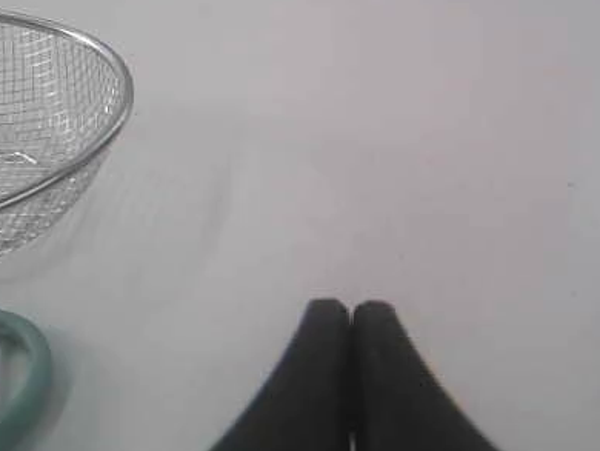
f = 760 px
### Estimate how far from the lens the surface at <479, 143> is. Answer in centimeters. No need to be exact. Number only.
46

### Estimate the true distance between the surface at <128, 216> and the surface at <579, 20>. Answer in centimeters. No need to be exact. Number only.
40

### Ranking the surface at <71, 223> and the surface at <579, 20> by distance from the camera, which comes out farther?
surface at <579, 20>

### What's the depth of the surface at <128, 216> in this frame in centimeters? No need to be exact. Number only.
40

